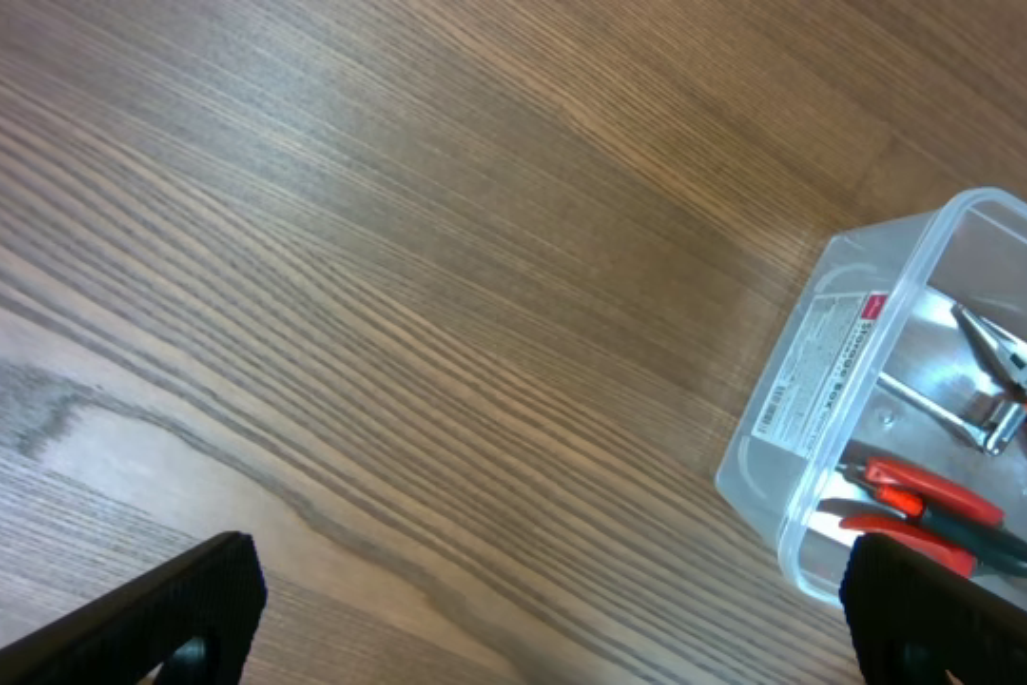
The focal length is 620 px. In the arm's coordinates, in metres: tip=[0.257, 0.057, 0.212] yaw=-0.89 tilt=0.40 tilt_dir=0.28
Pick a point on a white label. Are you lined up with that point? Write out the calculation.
White label: at (843, 314)
Where the gripper would land: (484, 372)
Offset right in the image ≈ 0.163 m
Offset up in the image ≈ 0.031 m
Image right, in the arm's axes = (cos(yaw), sin(yaw)) = (cos(-0.89), sin(-0.89)) = (0.629, -0.777)
Image up, in the arm's axes = (-sin(yaw), cos(yaw)) = (0.777, 0.629)
Move = offset right · image right + offset up · image up = 0.163 · (0.629, -0.777) + 0.031 · (0.777, 0.629) = (0.127, -0.107) m
New position = tip + move = (0.257, 0.057) + (0.127, -0.107) = (0.384, -0.050) m
Length of the move = √(0.127² + (-0.107)²) = 0.166 m
Lined up (within 0.02 m)? 0.166 ≥ 0.02, so no
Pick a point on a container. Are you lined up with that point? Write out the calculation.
Container: at (982, 254)
Where the gripper would land: (484, 372)
Offset right in the image ≈ 0.233 m
Offset up in the image ≈ 0.061 m
Image right, in the arm's axes = (cos(yaw), sin(yaw)) = (cos(-0.89), sin(-0.89)) = (0.629, -0.777)
Image up, in the arm's axes = (-sin(yaw), cos(yaw)) = (0.777, 0.629)
Move = offset right · image right + offset up · image up = 0.233 · (0.629, -0.777) + 0.061 · (0.777, 0.629) = (0.194, -0.143) m
New position = tip + move = (0.257, 0.057) + (0.194, -0.143) = (0.451, -0.086) m
Length of the move = √(0.194² + (-0.143)²) = 0.241 m
Lined up (within 0.02 m)? 0.241 ≥ 0.02, so no
